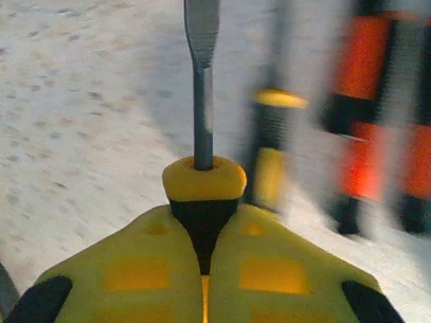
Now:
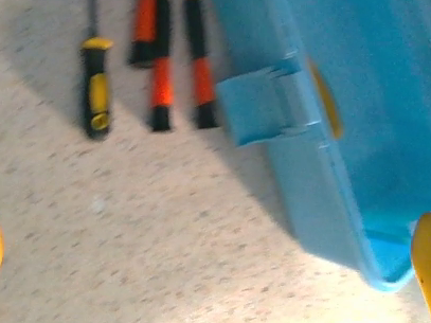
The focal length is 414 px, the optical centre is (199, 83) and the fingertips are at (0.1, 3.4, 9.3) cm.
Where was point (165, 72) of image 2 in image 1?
[370, 144]
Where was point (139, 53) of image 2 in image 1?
[337, 118]
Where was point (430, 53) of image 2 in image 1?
out of view
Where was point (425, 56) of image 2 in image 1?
out of view
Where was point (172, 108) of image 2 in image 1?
[368, 200]
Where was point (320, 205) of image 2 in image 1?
out of view
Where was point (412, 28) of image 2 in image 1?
out of view
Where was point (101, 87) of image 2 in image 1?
[273, 168]
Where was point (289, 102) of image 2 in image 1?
out of view
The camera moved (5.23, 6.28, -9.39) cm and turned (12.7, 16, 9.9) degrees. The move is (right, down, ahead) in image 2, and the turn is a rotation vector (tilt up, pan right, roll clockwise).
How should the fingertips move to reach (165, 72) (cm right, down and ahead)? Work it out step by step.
Match in image 1: (370, 144)
Lens distortion: small
Corrected for the turn = (370, 144) rotated by (-12.7, -16, -9.9) degrees = (266, 214)
Shift in y = 214 - 72 = 142 px
Pixels from centre = 214 - 83 = 131 px
Depth = (focal length * move down - pixels from centre * move ahead) / shift = (414 * 6.28 - 131 * (-9.39)) / 142 = (2599.92 - (-1230.09)) / 142 = 3830.01 / 142 = 27.0 cm
Right of the camera = (x - centre x) * depth / focal length = (165 - 199) * 27.0 / 414 = -2.2 cm
Down from the camera = (y - centre y) * depth / focal length = (72 - 83) * 27.0 / 414 = -0.7 cm
Offset = (right, down, depth) - fingertips = (-2.2, -0.7, 27.0) - (0.1, 3.4, 9.3) = (-2.3, -4.1, 17.7) cm
Is that point where the fingertips would close? no
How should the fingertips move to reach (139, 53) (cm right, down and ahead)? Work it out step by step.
Match in image 1: (337, 118)
Lens distortion: small
Corrected for the turn = (337, 118) rotated by (-12.7, -16, -9.9) degrees = (231, 195)
Shift in y = 195 - 53 = 142 px
Pixels from centre = 195 - 83 = 112 px
Depth = (focal length * move down - pixels from centre * move ahead) / shift = (414 * 6.28 - 112 * (-9.39)) / 142 = (2599.92 - (-1051.68)) / 142 = 3651.6 / 142 = 25.7 cm
Right of the camera = (x - centre x) * depth / focal length = (139 - 199) * 25.7 / 414 = -3.7 cm
Down from the camera = (y - centre y) * depth / focal length = (53 - 83) * 25.7 / 414 = -1.9 cm
Offset = (right, down, depth) - fingertips = (-3.7, -1.9, 25.7) - (0.1, 3.4, 9.3) = (-3.8, -5.3, 16.4) cm
Is that point where the fingertips would close? no
